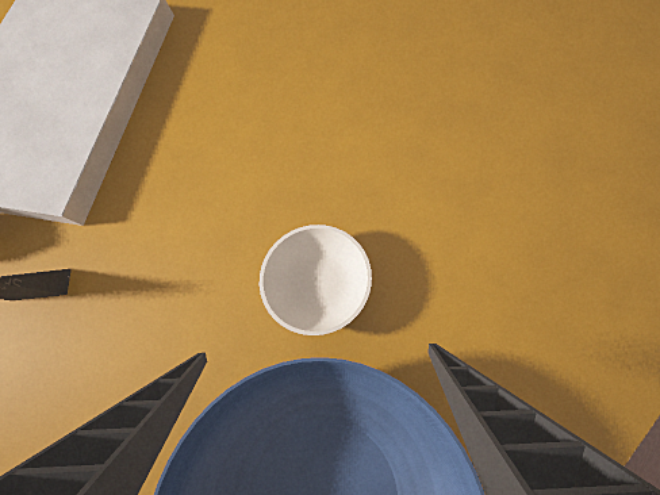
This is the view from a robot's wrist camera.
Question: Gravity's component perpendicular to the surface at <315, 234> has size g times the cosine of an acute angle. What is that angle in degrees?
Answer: approx. 56°

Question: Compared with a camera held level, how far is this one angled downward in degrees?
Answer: approx. 71°

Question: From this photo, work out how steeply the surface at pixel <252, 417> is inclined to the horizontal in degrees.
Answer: approx. 38°

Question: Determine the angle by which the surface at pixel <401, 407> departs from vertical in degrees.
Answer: approx. 44°

